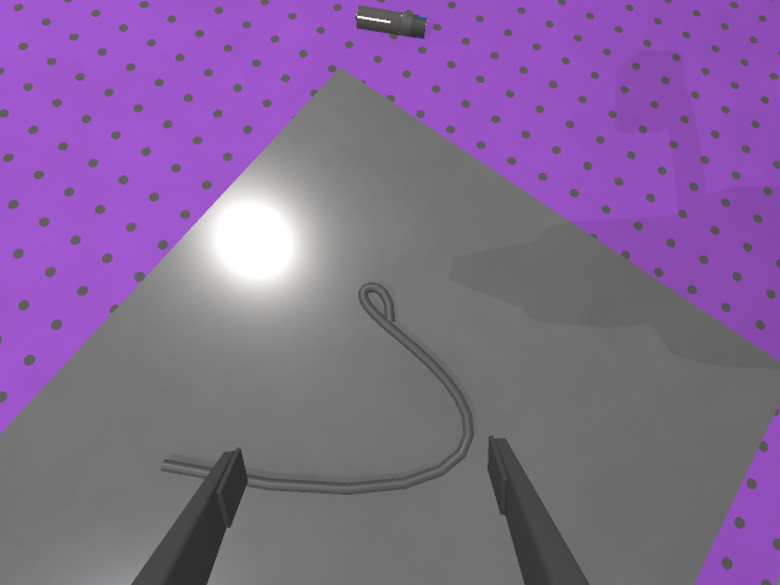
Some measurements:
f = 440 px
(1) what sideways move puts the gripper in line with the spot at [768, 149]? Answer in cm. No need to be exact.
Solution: 28 cm to the right
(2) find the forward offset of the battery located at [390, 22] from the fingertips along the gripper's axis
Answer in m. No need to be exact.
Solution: 0.27 m
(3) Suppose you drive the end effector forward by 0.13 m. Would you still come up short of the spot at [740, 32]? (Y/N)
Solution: Y
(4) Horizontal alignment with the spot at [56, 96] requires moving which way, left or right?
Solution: left
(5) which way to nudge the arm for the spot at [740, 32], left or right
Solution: right
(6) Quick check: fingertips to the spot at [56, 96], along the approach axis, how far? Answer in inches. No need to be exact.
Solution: 9 in
